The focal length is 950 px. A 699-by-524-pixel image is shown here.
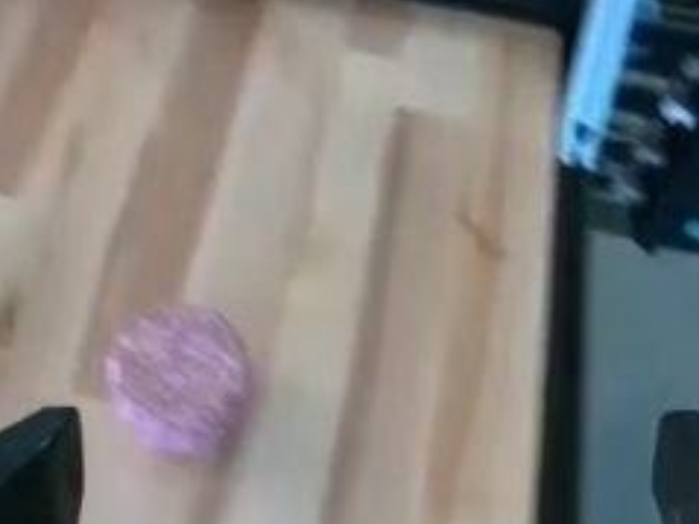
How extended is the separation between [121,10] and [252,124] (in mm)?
118

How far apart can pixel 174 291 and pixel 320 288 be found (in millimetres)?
76

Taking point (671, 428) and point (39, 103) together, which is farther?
point (39, 103)

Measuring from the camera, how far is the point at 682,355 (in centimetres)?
152.4

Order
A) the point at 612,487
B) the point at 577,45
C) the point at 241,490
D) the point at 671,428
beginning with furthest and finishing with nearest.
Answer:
the point at 612,487
the point at 577,45
the point at 241,490
the point at 671,428

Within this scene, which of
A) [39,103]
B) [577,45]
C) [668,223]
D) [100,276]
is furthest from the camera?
[668,223]

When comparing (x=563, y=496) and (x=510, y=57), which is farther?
(x=510, y=57)

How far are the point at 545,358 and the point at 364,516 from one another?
0.431 ft

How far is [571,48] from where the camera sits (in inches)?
23.61

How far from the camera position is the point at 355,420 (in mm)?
459

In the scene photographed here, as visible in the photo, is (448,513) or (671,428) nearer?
(671,428)

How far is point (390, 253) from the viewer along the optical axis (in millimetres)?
516

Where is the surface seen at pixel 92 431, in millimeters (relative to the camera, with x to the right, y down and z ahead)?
(-121, 79, 433)

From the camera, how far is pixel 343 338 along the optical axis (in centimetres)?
48.3

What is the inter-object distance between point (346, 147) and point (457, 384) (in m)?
0.16

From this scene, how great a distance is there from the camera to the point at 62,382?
0.44 meters

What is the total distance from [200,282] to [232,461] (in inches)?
3.87

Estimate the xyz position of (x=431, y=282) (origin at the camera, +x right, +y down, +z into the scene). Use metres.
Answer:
(0.043, 0.011, 0.510)

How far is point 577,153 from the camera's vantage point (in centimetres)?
55.4

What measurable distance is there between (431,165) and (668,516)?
45.8 cm

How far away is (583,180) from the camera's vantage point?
0.56 meters

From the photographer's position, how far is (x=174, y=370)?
41.2cm

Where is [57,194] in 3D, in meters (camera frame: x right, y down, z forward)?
(-0.157, -0.036, 0.501)
